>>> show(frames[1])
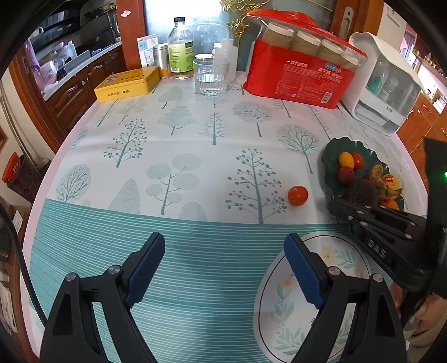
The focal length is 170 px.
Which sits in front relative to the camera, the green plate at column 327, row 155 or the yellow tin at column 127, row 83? the green plate
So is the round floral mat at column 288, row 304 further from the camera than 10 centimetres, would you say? yes
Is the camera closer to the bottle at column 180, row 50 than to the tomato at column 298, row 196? no
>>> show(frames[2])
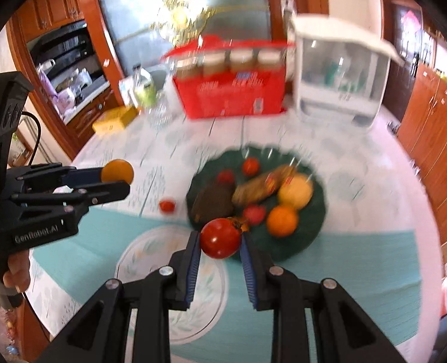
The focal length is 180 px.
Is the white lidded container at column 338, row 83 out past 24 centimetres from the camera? yes
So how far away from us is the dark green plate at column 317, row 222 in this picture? approximately 24.5 centimetres
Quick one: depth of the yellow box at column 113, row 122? approximately 55.2 centimetres
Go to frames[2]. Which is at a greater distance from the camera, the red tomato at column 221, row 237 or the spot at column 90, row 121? the spot at column 90, row 121
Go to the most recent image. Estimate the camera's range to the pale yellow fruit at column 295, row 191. approximately 26.1 centimetres
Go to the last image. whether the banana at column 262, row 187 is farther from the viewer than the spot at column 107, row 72 no
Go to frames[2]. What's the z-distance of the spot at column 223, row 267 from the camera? approximately 24.8 centimetres
